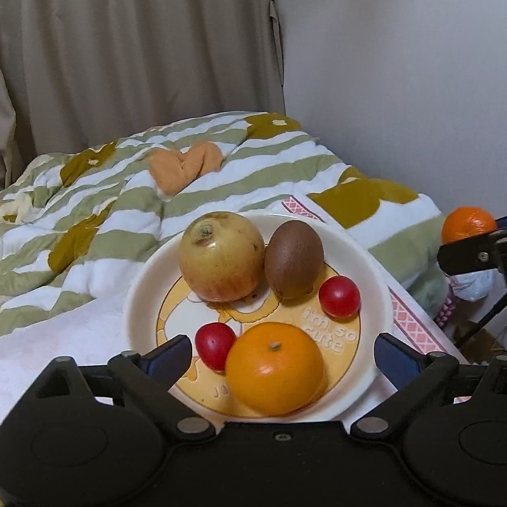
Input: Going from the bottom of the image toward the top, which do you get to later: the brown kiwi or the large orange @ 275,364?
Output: the brown kiwi
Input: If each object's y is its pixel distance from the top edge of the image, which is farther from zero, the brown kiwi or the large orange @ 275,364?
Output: the large orange
